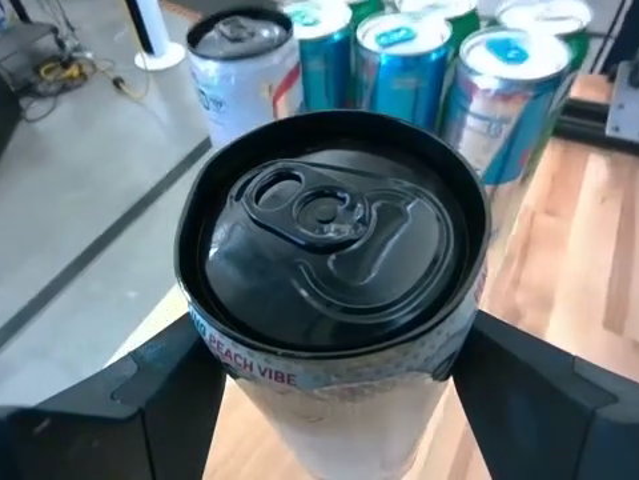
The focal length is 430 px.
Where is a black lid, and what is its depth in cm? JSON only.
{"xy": [330, 240], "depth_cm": 7.8}
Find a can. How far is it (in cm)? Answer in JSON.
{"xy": [242, 42], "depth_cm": 20.8}
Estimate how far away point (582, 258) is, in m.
0.466
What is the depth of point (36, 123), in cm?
227.5
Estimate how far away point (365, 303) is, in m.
0.074
